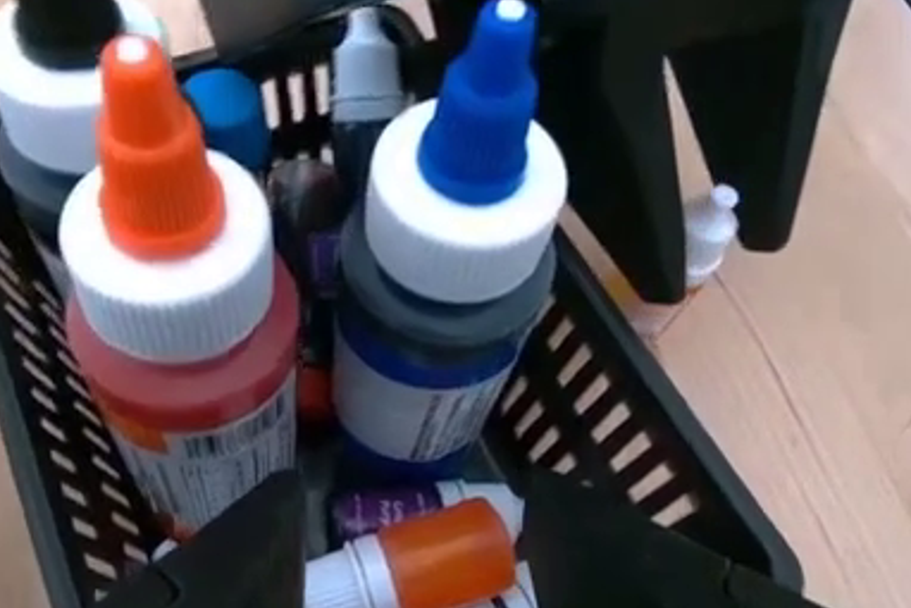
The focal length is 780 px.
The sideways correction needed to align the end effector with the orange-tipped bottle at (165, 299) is 3 cm left.
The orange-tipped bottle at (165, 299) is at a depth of 9 cm.
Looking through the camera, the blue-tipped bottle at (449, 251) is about 10 cm away.
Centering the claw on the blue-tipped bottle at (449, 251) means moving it 0 cm right and 4 cm up.
